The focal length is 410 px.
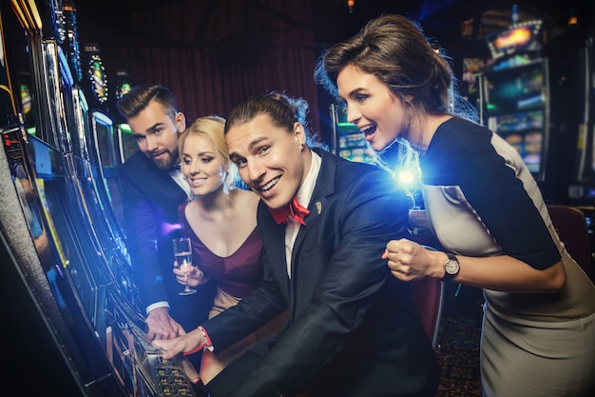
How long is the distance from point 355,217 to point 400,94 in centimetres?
39

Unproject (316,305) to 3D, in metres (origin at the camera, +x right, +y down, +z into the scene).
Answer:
(0.05, 0.28, 1.08)

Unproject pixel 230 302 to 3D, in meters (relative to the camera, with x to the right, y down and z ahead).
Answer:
(-0.29, 0.44, 1.77)

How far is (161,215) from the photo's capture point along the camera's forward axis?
2137 mm

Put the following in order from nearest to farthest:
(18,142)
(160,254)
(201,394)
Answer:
(18,142), (201,394), (160,254)

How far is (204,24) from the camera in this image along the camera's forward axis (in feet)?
15.6

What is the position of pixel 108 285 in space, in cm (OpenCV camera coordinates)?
(-39, 18, 85)

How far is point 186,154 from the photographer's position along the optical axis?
73.9 inches

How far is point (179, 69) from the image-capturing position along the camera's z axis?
547cm

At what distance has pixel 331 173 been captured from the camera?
1.33m

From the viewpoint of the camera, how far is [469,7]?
4199 millimetres

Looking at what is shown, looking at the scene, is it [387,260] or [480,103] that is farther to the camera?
[480,103]

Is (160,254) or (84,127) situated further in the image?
(160,254)

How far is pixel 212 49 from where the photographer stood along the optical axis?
18.0 feet

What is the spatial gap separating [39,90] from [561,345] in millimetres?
1423

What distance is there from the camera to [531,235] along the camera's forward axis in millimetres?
970

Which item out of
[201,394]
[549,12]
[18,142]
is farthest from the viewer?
[549,12]

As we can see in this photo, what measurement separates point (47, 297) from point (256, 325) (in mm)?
1068

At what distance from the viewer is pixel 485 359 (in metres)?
1.30

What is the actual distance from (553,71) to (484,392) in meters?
4.13

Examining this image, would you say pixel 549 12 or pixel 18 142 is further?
pixel 549 12

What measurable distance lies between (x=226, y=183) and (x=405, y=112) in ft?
3.14

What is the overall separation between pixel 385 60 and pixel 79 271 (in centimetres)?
95
